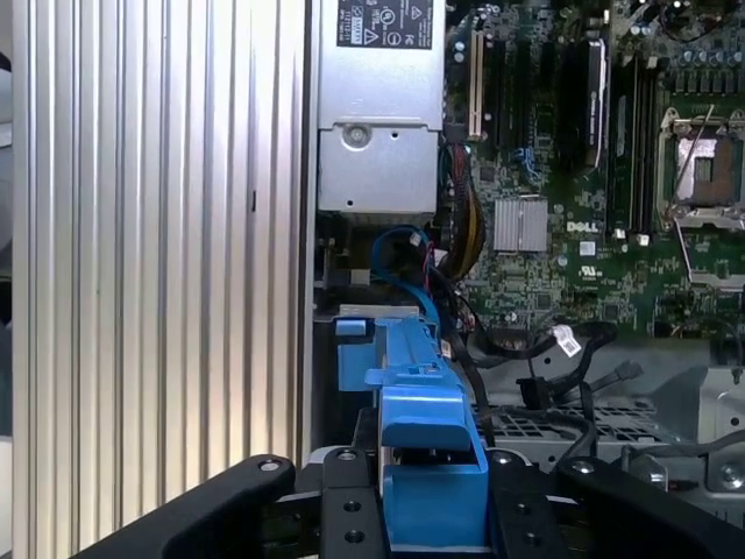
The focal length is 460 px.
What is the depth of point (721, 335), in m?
0.386
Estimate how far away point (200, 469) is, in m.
0.419
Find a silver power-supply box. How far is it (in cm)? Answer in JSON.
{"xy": [381, 63], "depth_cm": 24.0}
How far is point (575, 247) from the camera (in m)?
0.385
